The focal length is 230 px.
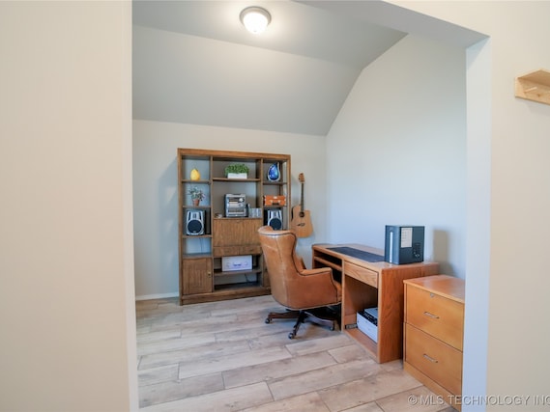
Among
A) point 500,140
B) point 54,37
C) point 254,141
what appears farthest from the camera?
point 254,141

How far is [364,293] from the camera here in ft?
7.53

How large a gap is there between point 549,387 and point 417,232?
1086 millimetres

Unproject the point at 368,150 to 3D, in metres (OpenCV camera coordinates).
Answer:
(1.16, -0.70, 2.86)

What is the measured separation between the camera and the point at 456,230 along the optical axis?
186 centimetres

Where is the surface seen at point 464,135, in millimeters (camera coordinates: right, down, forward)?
(1476, -549, 1792)

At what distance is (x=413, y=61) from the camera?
7.39 ft

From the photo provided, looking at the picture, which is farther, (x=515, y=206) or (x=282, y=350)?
(x=282, y=350)

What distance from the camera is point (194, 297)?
9.49 ft

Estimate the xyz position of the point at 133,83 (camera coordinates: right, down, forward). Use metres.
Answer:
(-1.63, -1.42, 2.66)

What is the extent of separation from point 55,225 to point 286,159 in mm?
2850

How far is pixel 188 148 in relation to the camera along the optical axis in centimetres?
317

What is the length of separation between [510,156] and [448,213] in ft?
2.90

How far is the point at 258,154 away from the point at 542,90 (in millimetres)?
2513

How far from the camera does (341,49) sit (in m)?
2.59

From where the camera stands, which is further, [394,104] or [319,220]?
[319,220]

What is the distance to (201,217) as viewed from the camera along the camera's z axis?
2986 millimetres

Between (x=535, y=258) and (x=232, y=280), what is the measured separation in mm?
3094

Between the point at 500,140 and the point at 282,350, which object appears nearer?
the point at 500,140

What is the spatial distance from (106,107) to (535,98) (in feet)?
6.38

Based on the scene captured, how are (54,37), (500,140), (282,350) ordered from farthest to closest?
(282,350)
(500,140)
(54,37)

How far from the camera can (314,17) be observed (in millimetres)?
2126

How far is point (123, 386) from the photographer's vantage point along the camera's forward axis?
69 centimetres
